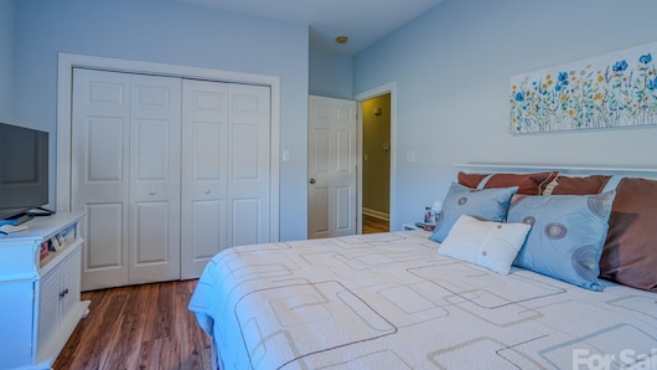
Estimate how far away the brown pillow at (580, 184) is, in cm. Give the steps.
Opposite edges: (555, 185), (606, 184)
Real span ≈ 26.4 cm
Span in pixels = √((606 - 555)² + (185 - 184)²) = 51 px
Focal length ≈ 300 px
Depth = focal length · real span / span in pixels = 300 · 26.4 / 51 = 155.3 cm
